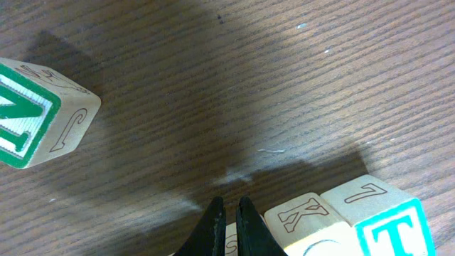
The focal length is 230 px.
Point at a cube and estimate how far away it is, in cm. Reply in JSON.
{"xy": [50, 107], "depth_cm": 7.6}
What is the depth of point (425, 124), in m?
0.120
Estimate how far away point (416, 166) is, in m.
0.123
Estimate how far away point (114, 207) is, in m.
0.112
